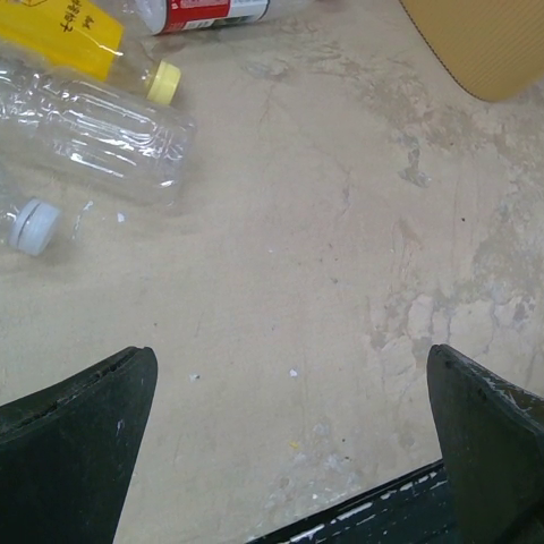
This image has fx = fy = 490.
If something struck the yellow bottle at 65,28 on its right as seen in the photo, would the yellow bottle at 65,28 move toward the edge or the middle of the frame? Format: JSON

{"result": "the edge"}

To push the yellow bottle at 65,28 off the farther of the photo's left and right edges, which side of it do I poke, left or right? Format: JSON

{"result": "left"}

